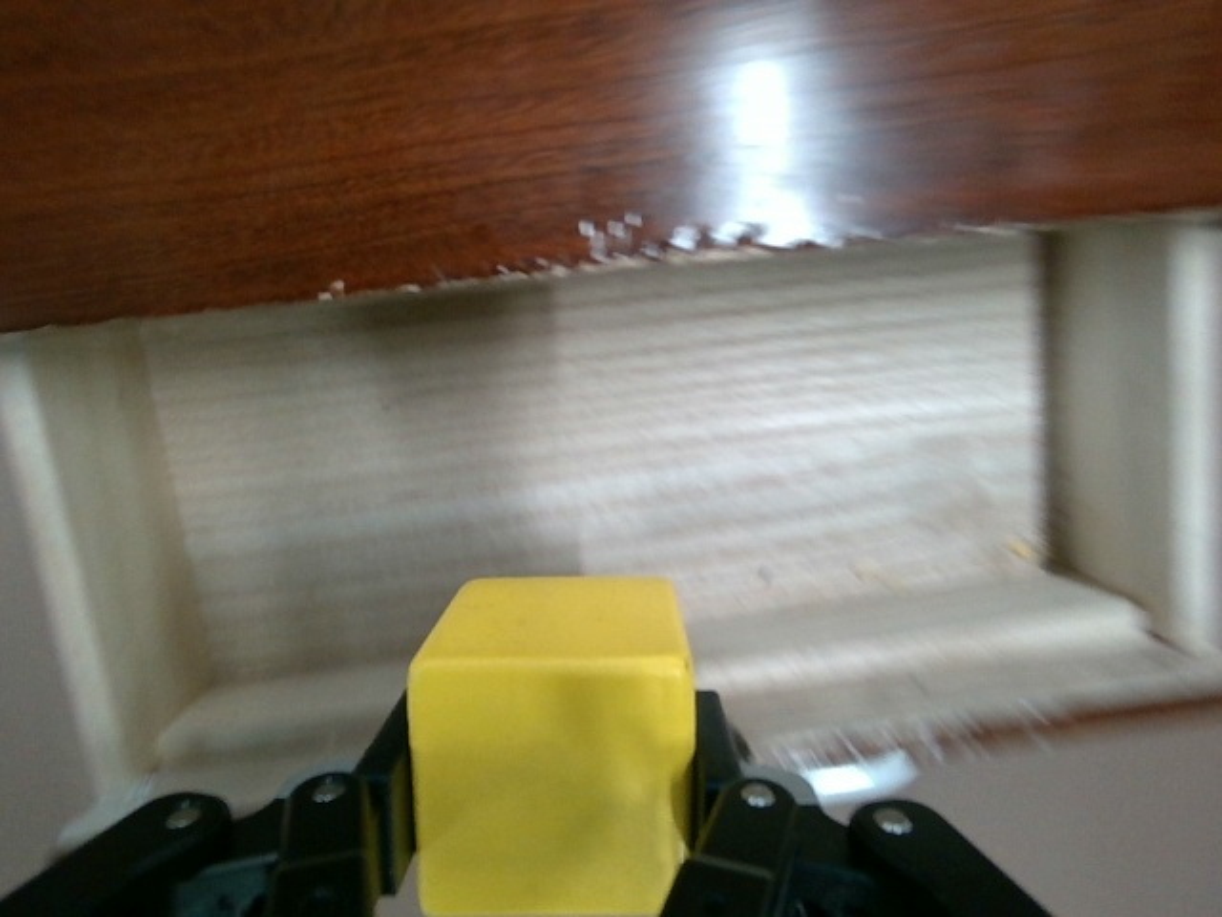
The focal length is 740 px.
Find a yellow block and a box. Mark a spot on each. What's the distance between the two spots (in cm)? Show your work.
Yellow block: at (556, 734), depth ≈ 13.2 cm
Box: at (480, 134), depth ≈ 15.1 cm
Difference in the image plane ≈ 11.8 cm
Depth difference = 15.1 - 13.2 = 1.9 cm
Distance = √(difference in the image plane² + depth difference²) = √(11.8² + 1.9²) = 12.0 cm
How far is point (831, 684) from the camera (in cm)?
21.7
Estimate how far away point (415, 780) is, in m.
0.13
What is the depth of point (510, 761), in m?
0.13
